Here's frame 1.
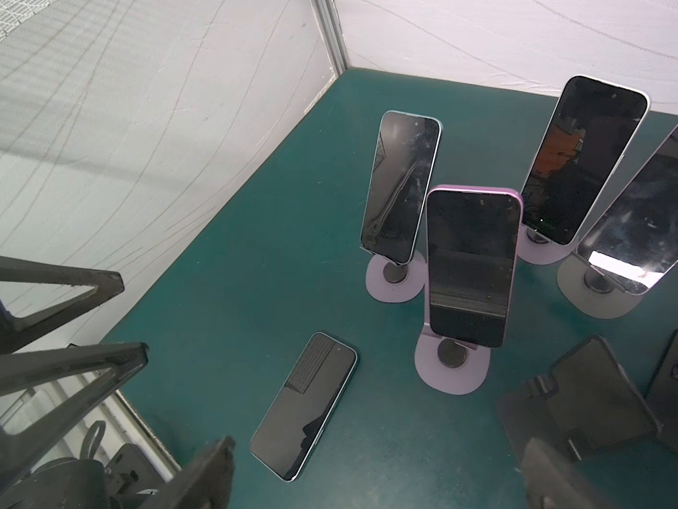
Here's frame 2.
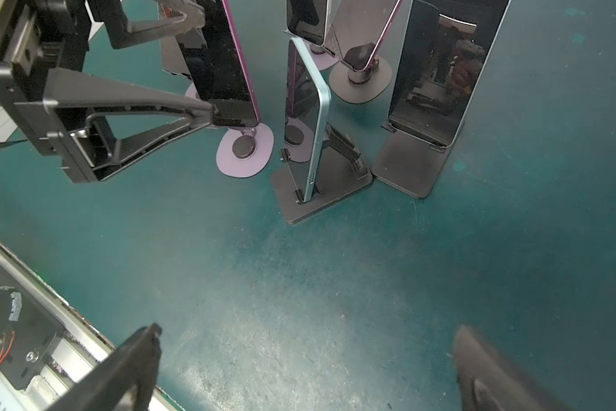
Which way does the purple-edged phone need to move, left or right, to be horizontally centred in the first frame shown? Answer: left
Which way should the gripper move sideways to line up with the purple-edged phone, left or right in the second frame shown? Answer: left
